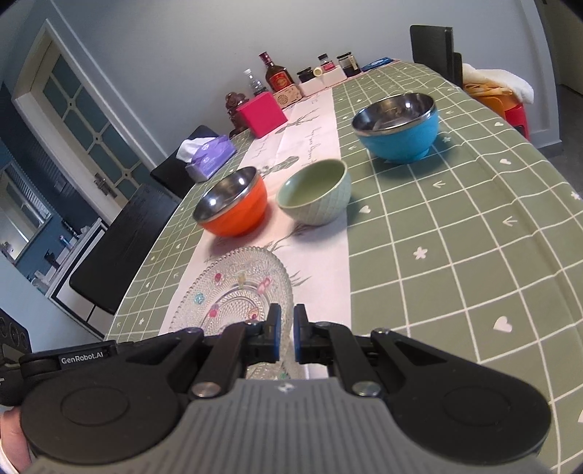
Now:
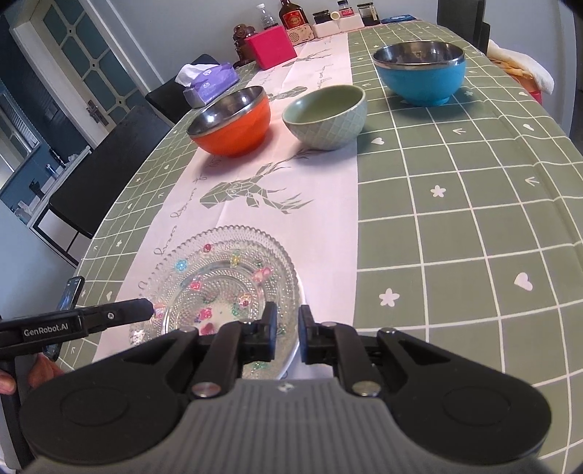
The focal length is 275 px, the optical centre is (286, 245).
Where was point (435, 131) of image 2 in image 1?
[416, 189]
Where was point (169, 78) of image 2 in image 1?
[170, 151]
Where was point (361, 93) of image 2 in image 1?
[343, 167]
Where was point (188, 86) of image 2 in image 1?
[189, 162]
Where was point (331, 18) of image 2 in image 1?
[314, 75]
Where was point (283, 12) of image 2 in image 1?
[269, 75]
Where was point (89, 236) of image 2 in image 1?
[110, 312]
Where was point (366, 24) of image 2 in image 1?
[348, 75]
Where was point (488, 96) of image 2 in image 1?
[465, 137]
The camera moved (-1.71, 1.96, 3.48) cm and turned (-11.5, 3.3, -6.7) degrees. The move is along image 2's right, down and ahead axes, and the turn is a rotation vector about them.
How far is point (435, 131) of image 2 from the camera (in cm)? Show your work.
Same point in image 1: (416, 189)
Lens distortion: too large to triangulate
Depth by eye: about 25.5 cm
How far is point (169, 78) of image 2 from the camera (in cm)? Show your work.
Same point in image 1: (170, 151)
Lens distortion: too large to triangulate
Depth by eye: about 113.8 cm
